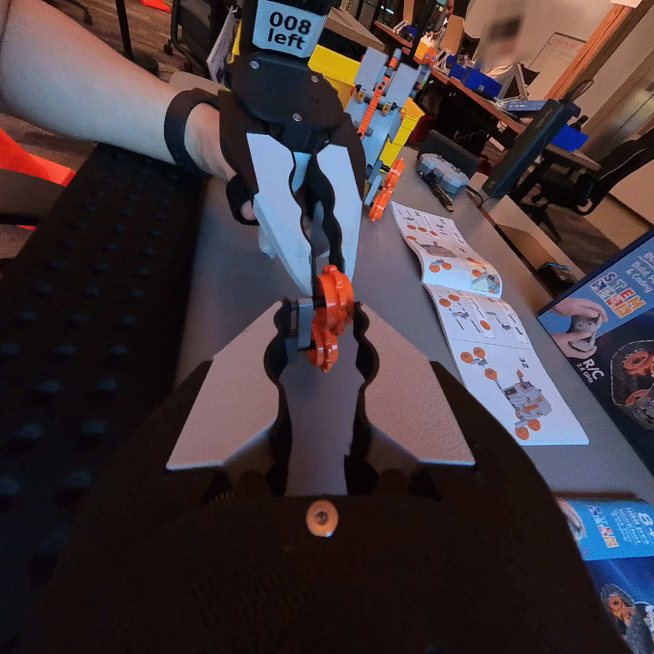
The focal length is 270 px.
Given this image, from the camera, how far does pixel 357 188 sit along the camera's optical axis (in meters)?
0.18

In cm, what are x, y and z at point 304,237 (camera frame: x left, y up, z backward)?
(1.3, 5.0, -15.3)

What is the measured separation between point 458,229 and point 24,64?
52.6cm

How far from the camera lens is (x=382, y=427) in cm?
7.1

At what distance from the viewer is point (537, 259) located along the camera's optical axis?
50.0cm

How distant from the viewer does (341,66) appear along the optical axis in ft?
1.70

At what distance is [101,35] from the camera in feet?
7.30

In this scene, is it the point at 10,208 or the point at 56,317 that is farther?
the point at 10,208

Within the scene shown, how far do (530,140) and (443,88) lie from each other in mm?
2790

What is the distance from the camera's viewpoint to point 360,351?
0.11 metres

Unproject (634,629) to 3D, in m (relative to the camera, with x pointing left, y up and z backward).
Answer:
(-0.190, -0.187, -0.169)

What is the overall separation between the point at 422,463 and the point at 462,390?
1.16 inches

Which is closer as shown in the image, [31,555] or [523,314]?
[31,555]

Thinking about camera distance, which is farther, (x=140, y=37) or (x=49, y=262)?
(x=140, y=37)

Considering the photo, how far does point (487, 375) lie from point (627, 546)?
5.76 inches

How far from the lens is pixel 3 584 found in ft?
0.31

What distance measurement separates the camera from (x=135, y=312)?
0.17 m

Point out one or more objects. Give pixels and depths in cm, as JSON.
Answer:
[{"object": "partly built grey model", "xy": [382, 106], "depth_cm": 31.2}, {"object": "open instruction booklet", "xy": [495, 336], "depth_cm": 30.6}, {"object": "grey beam", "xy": [304, 325], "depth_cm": 15.4}]
